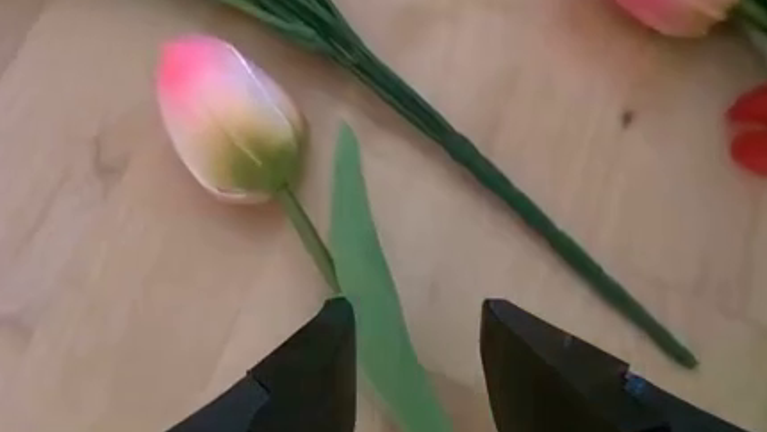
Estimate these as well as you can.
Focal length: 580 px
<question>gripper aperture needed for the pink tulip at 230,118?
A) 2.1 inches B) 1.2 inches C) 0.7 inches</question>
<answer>B) 1.2 inches</answer>
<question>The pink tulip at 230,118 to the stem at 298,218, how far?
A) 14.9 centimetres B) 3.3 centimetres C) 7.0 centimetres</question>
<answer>B) 3.3 centimetres</answer>
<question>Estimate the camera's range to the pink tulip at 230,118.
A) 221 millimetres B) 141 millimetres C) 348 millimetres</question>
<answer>B) 141 millimetres</answer>
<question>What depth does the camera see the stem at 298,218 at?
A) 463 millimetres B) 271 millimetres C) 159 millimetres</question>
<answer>C) 159 millimetres</answer>
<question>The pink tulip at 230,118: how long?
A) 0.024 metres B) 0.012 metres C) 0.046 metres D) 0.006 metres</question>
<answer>C) 0.046 metres</answer>
